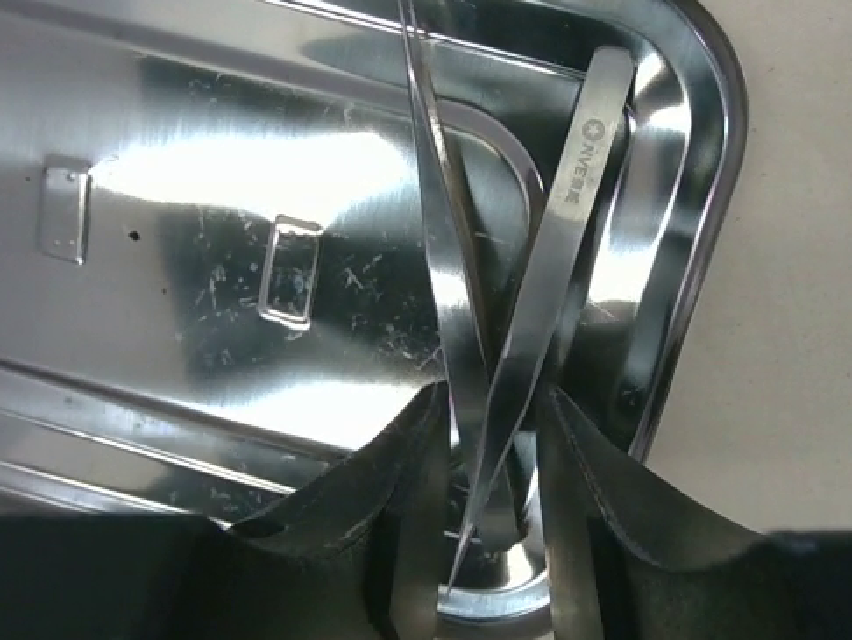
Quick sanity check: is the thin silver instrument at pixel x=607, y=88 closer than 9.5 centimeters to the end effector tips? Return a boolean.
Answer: True
